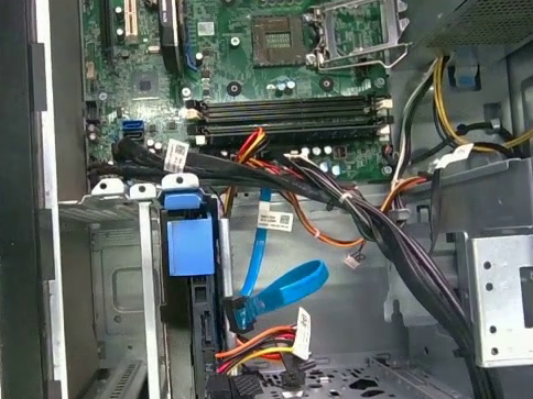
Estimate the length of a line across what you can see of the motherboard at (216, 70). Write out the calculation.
True size ≈ 24.4 cm
Edges: (84, 70), (387, 70)
Size in pixels = 387 − 84 = 303 px
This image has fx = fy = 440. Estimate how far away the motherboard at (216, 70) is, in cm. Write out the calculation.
Distance from the camera = focal length × true size ÷ size in pixels = 440 × 24.4 ÷ 303 = 35.4 cm
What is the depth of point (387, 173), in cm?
34.9
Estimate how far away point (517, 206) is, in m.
0.220
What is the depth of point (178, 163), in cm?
27.7
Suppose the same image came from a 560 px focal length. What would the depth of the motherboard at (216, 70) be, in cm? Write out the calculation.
Distance from the camera = focal length × true size ÷ size in pixels = 560 × 24.4 ÷ 303 = 45.1 cm
